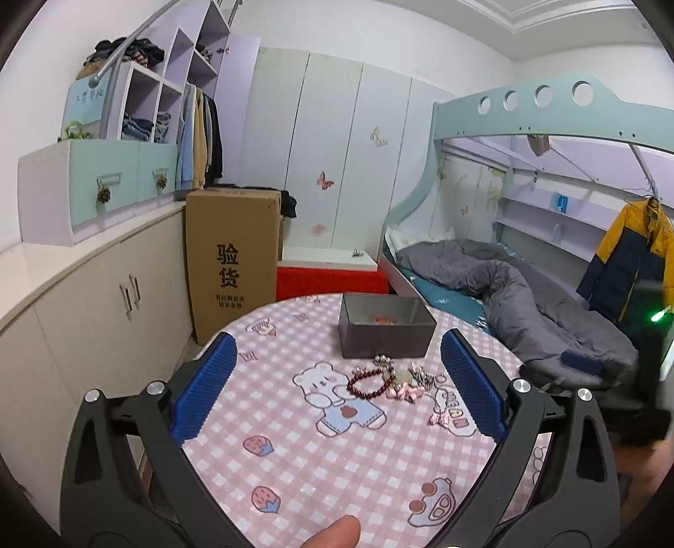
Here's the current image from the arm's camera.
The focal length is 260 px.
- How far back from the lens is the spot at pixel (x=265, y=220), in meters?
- 1.11m.
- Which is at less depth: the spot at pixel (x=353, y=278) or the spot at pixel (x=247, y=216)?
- The spot at pixel (x=247, y=216).
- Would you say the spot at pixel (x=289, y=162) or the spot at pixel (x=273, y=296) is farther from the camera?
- The spot at pixel (x=289, y=162).
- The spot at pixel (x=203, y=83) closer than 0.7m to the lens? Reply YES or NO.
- NO.
